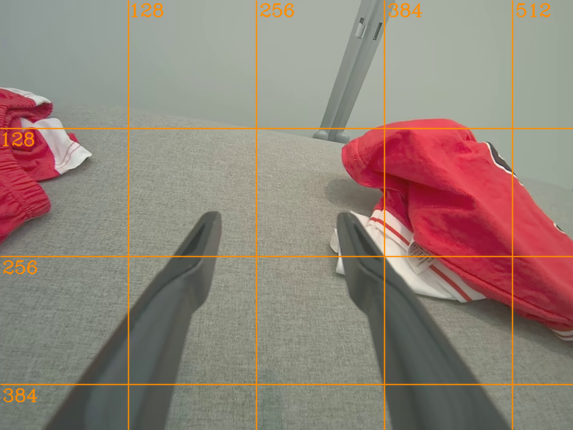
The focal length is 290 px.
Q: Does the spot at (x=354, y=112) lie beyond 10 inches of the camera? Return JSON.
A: {"answer": true}
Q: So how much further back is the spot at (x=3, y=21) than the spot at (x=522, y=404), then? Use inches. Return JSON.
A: {"answer_in": 10.7}
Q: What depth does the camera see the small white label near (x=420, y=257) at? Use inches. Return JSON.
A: {"answer_in": 9.1}
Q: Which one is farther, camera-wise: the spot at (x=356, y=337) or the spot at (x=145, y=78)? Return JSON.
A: {"answer": "spot at (x=145, y=78)"}
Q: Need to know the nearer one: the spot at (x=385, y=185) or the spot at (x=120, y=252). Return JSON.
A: {"answer": "spot at (x=120, y=252)"}
